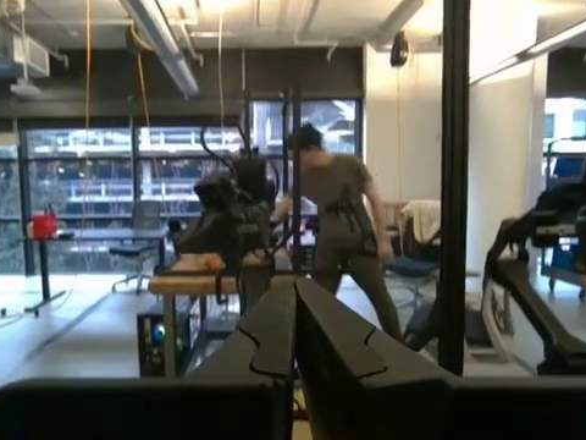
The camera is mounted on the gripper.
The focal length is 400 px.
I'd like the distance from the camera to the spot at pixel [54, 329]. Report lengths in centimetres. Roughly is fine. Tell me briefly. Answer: The spot at pixel [54, 329] is at a depth of 347 cm.
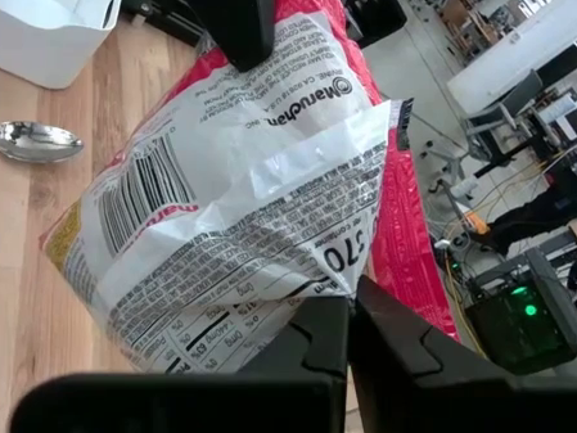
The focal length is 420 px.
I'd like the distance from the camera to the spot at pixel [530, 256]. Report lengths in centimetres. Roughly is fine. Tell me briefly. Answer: The spot at pixel [530, 256] is at a depth of 278 cm.
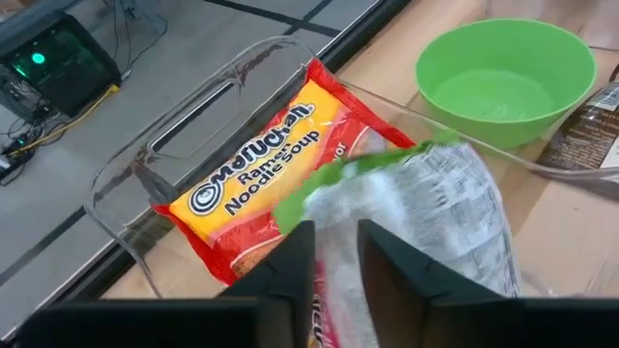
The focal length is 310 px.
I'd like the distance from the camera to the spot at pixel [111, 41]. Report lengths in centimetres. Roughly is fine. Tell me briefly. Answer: The spot at pixel [111, 41] is at a depth of 264 cm.
